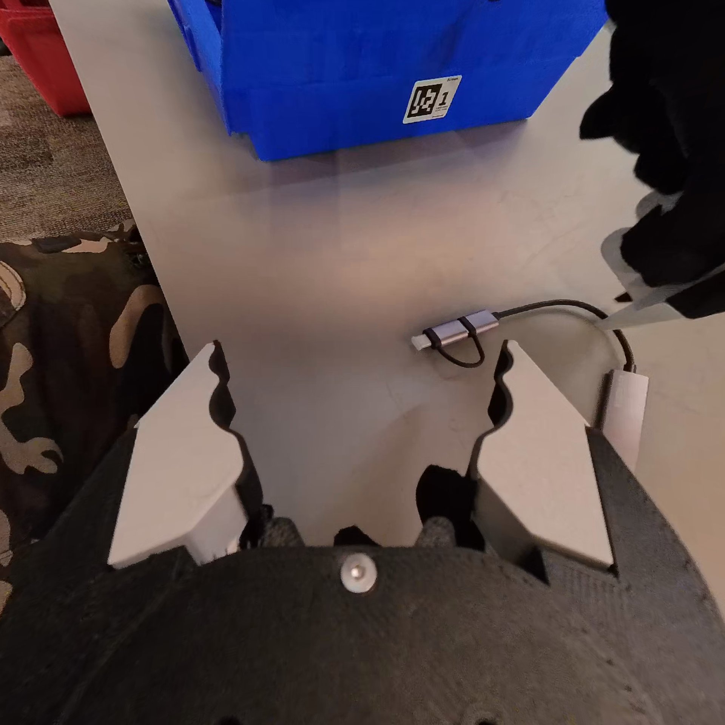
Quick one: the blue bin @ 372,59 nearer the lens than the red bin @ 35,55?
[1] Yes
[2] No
1
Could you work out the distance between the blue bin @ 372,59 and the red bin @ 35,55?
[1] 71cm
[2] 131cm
2
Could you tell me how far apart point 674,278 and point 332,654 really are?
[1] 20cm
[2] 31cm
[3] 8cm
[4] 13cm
1
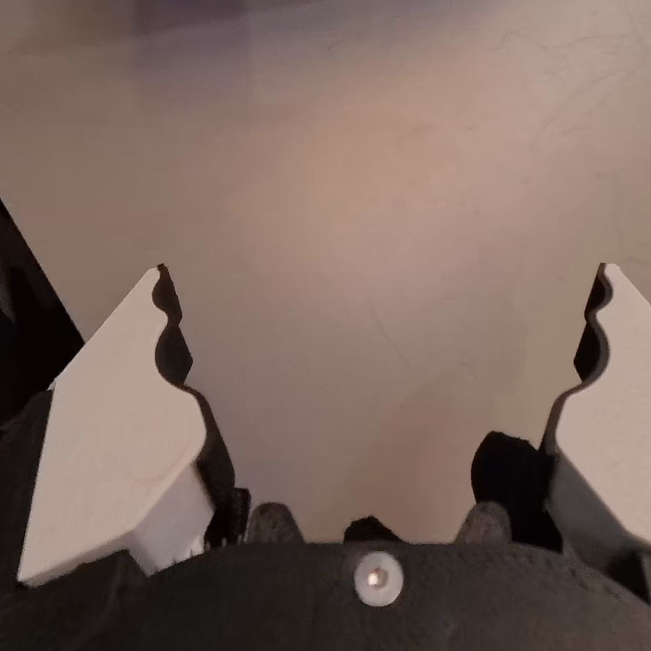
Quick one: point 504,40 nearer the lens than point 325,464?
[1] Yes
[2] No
2
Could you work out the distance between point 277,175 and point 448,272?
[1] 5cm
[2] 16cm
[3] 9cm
3
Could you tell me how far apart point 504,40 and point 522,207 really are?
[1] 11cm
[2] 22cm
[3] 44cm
1
